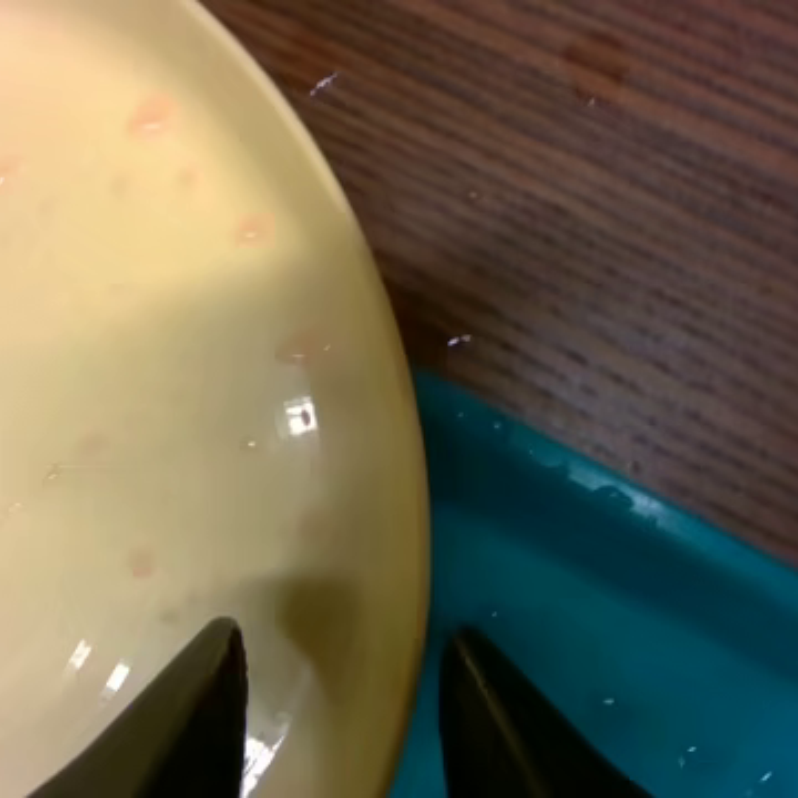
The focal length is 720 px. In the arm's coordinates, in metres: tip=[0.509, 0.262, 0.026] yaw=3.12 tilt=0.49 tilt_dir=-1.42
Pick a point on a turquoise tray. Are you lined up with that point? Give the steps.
Turquoise tray: at (737, 683)
Spot straight below the gripper: (351, 619)
Gap right in the picture ≈ 0.061 m
Gap up in the picture ≈ -0.010 m
Picture right, in the arm's axes = (cos(yaw), sin(yaw)) = (cos(3.12), sin(3.12)) = (-1.000, 0.022)
Picture up, in the arm's axes = (-sin(yaw), cos(yaw)) = (-0.022, -1.000)
Move = gap right × picture right + gap up × picture up = 0.061 × (-1.000, 0.022) + (-0.010) × (-0.022, -1.000) = (-0.061, 0.011) m
Goal = tip + move = (0.509, 0.262) + (-0.061, 0.011) = (0.448, 0.273) m
Length of the move = √((-0.061)² + 0.011²) = 0.062 m
Lined up (within 0.02 m)? 0.062 ≥ 0.02, so no
